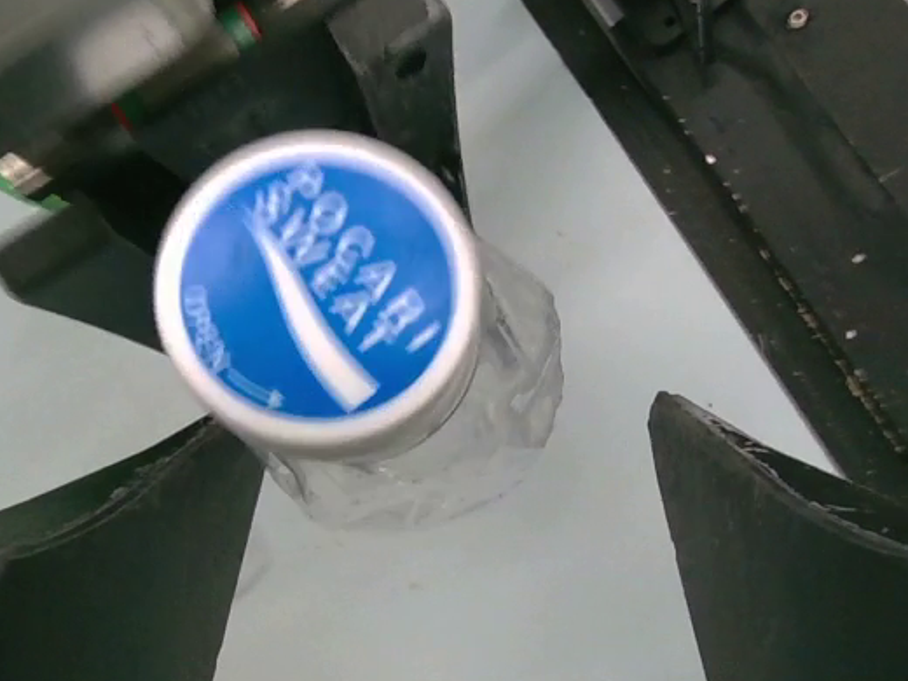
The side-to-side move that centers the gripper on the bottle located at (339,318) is 0.9 cm left.
